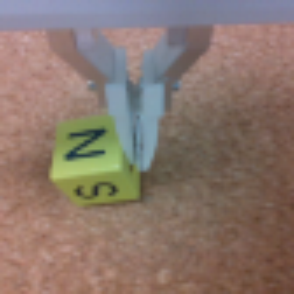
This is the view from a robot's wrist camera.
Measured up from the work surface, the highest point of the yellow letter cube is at 4.1cm.
